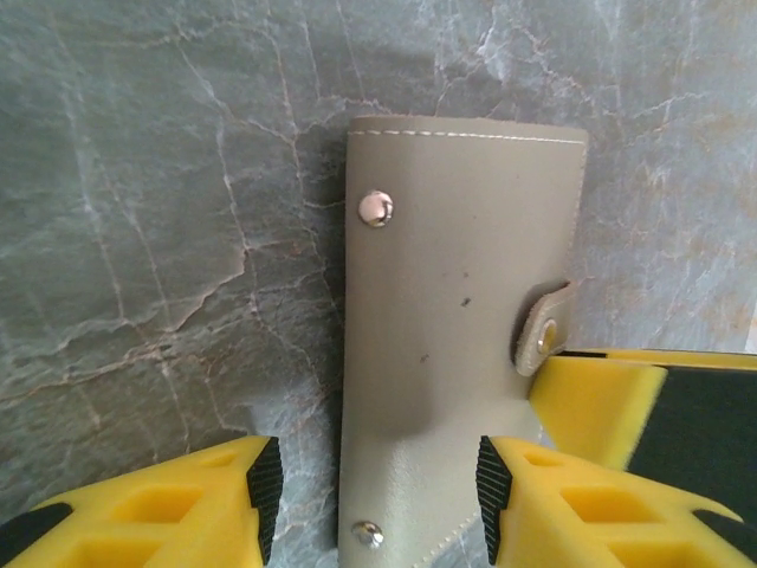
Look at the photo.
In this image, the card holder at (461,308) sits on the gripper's right.
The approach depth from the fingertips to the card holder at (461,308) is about 0.02 meters.
